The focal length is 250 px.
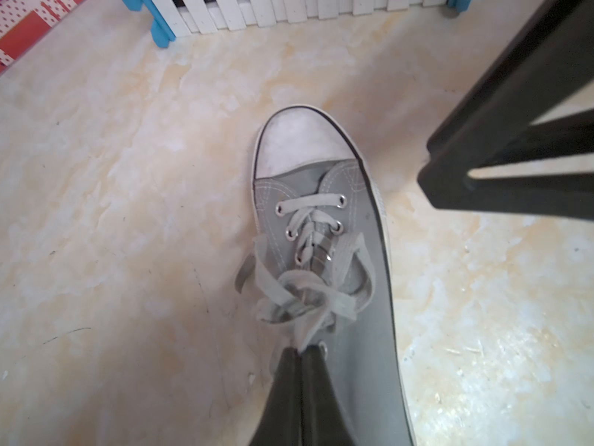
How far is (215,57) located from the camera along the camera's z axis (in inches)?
9.91

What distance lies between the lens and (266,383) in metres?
0.176

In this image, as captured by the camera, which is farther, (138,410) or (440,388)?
(138,410)

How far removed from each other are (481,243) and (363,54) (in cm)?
17.4

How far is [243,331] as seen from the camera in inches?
7.35

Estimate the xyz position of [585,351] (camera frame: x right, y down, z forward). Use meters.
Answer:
(0.170, 0.071, 0.146)

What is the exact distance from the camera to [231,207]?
8.31 inches

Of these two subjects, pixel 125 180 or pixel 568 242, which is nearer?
pixel 568 242

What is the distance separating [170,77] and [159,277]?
0.622 feet

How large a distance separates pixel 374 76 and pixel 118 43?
0.290m

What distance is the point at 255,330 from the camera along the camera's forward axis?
185 mm

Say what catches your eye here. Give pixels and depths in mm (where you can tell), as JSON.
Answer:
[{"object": "pale lace", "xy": [305, 297]}, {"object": "beige tabletop", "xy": [93, 231], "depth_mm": 233}]

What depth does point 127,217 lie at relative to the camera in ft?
0.752

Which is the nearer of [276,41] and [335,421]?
[335,421]

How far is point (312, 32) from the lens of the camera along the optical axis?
23.6 centimetres

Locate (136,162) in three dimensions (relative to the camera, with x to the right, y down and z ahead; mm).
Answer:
(-155, -54, 241)

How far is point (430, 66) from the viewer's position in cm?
20.5

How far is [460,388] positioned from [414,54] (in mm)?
236
